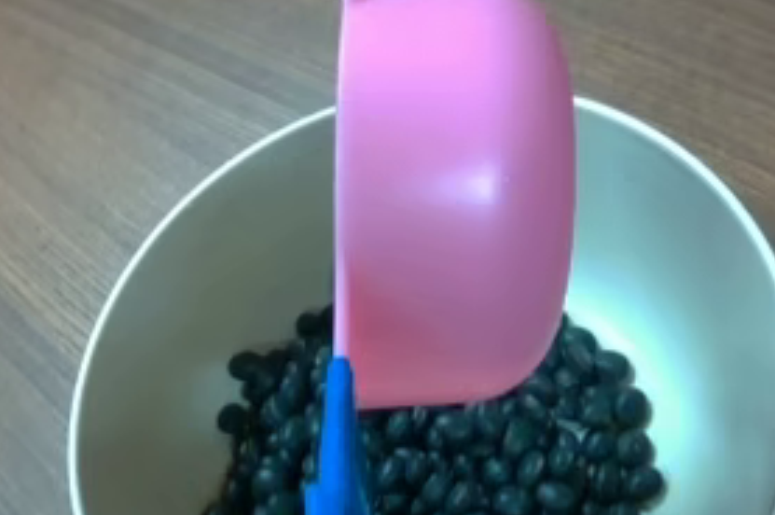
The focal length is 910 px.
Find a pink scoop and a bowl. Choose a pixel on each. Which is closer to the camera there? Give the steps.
Pink scoop: at (457, 144), depth: about 12.3 cm
Bowl: at (681, 298), depth: about 23.2 cm
Compare the depths: 12.3 < 23.2
Answer: pink scoop
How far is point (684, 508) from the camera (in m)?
0.229
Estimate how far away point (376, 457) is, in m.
0.244
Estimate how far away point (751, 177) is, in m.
0.319
